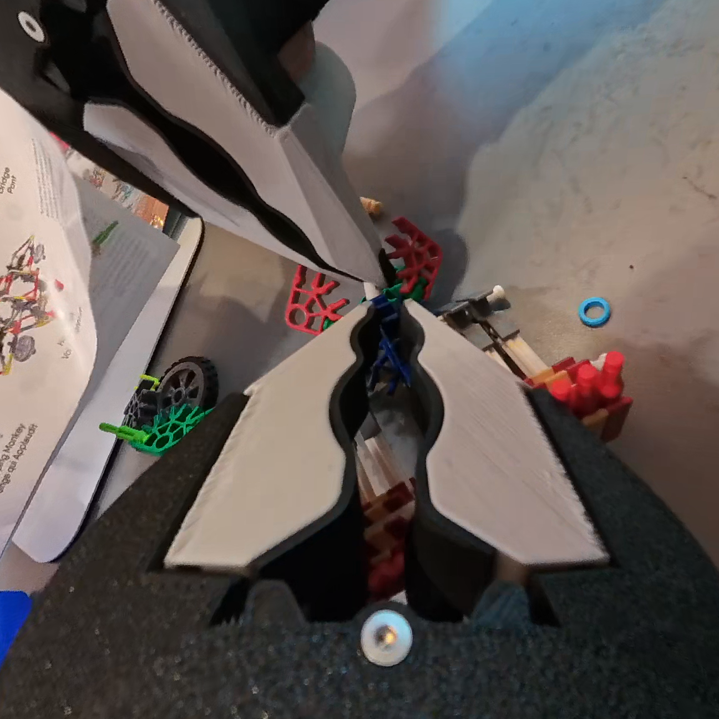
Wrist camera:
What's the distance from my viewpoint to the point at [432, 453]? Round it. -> Roughly 8 centimetres from the viewpoint.
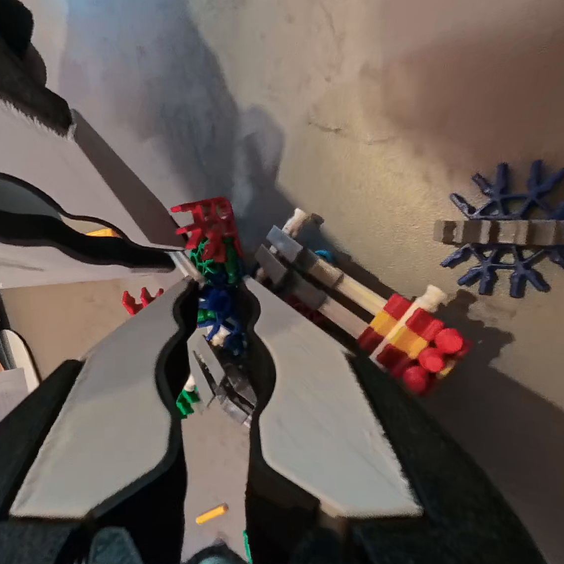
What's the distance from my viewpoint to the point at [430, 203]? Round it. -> Roughly 14 centimetres from the viewpoint.
